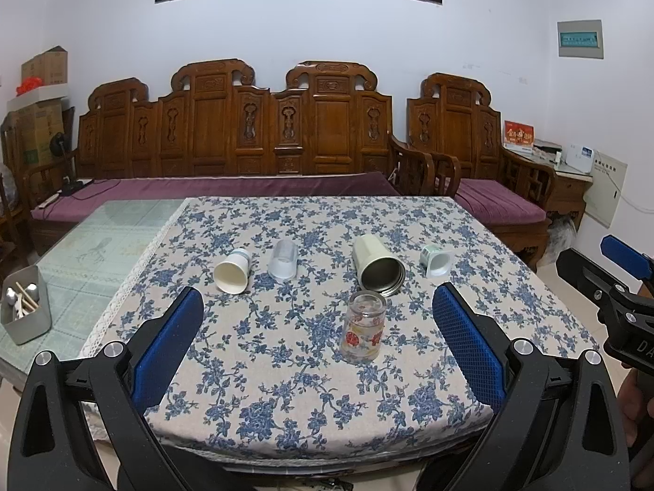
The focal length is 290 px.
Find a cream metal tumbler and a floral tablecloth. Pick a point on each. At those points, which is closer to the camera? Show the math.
Cream metal tumbler: pixel (378, 268), depth ≈ 55.3 cm
Floral tablecloth: pixel (300, 394), depth ≈ 33.9 cm
Compare the depths: 33.9 < 55.3
Answer: floral tablecloth
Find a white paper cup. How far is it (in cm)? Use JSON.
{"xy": [232, 269], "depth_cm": 52.1}
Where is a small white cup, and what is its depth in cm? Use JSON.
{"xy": [437, 261], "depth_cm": 58.8}
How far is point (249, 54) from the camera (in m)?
1.49
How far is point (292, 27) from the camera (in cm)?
144.2
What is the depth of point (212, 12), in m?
1.36
